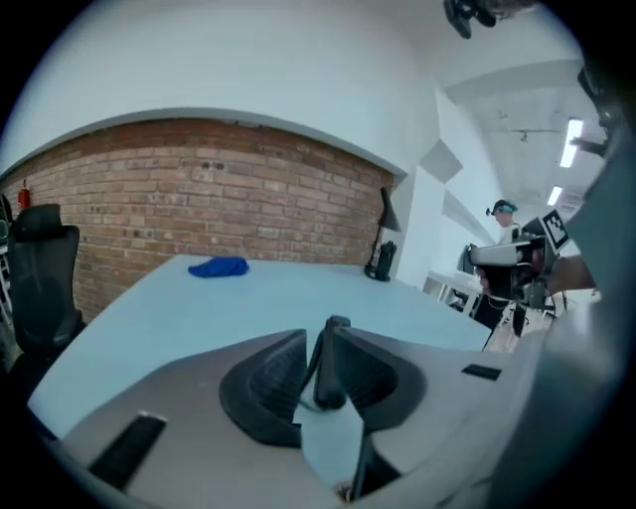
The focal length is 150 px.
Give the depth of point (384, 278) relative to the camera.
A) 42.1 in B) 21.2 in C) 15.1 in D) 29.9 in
D
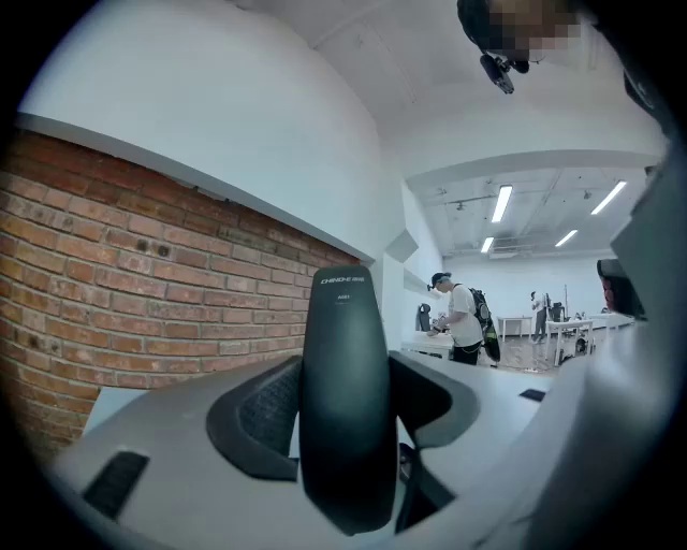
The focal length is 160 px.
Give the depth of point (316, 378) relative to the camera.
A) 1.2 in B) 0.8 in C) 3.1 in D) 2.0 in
C
